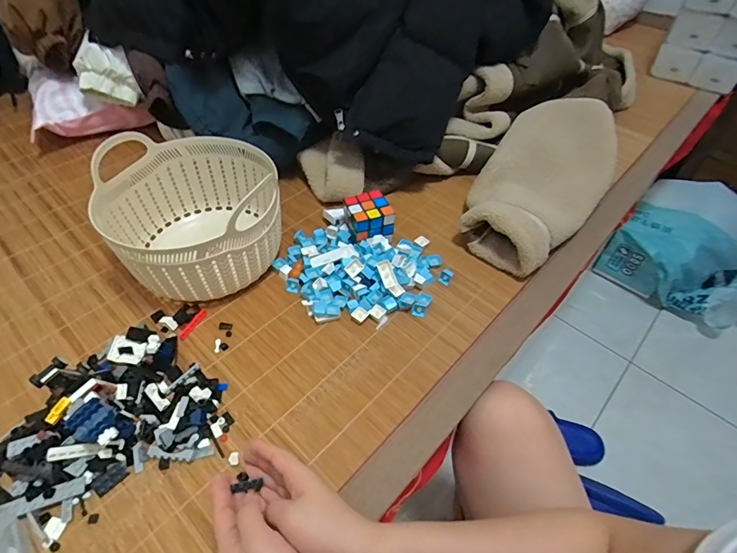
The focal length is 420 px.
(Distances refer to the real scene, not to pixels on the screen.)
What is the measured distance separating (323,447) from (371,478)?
60mm

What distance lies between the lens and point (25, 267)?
604 mm

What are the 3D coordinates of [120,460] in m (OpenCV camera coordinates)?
(-0.254, 0.189, 0.435)

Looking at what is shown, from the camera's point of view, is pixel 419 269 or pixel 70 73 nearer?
pixel 419 269

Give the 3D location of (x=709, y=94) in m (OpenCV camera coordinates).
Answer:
(0.818, -0.438, 1.018)

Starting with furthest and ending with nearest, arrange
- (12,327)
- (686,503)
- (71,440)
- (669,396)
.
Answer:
(669,396)
(686,503)
(12,327)
(71,440)

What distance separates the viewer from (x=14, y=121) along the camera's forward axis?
832 mm

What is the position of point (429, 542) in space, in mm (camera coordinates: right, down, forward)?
(48, 210, 334)

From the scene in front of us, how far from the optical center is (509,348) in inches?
21.52

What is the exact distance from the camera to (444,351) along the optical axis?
1.741ft

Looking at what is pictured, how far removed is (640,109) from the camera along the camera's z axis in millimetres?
943

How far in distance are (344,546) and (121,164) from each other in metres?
0.758

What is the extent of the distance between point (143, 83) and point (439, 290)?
577 millimetres

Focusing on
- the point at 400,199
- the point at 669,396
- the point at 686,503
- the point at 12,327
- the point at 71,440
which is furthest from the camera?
the point at 669,396

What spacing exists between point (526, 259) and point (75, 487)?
1.896 feet

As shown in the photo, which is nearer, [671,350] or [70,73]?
[70,73]

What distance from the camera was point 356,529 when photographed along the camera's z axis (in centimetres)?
33.6

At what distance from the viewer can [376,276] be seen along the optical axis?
1.916 ft

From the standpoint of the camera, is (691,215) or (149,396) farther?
(691,215)

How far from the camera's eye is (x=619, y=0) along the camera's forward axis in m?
1.221

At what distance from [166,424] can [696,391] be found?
1.182m

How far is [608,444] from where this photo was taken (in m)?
0.924

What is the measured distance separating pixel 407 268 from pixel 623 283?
906 mm
